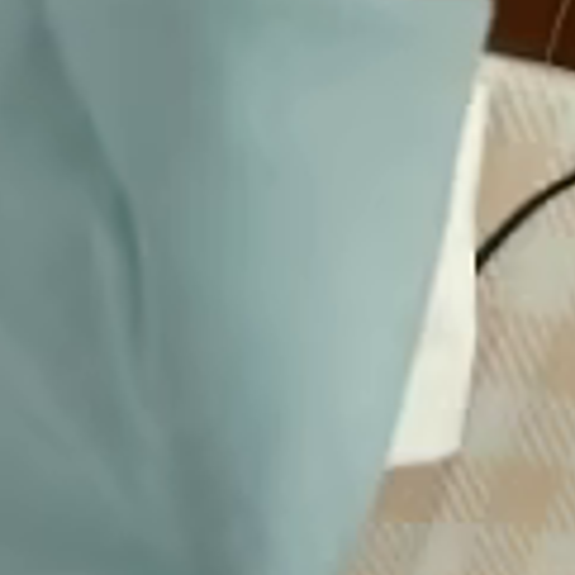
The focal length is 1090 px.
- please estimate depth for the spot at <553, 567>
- Around 533 millimetres.
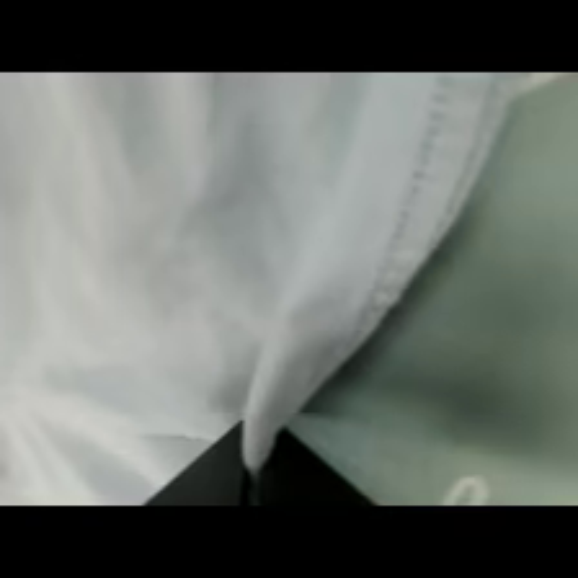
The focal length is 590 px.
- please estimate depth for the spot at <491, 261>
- Around 118 millimetres.
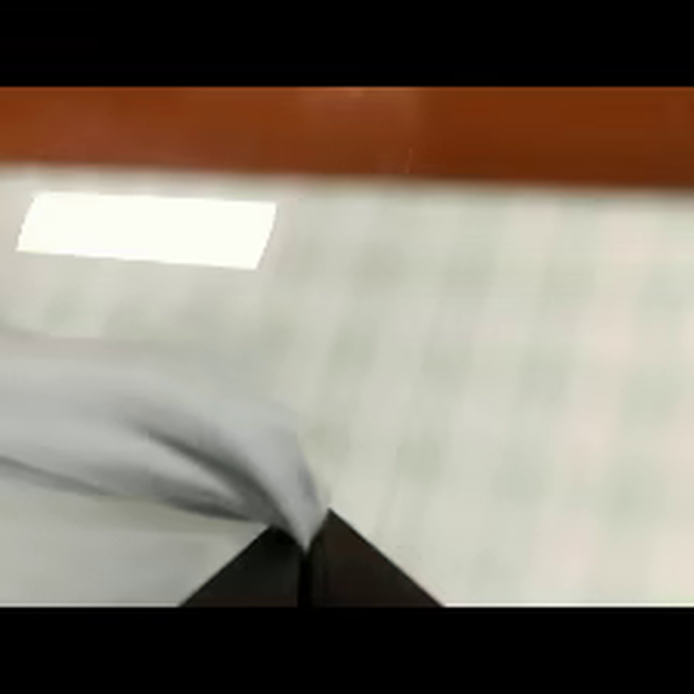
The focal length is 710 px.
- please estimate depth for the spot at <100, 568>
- Around 572 millimetres.
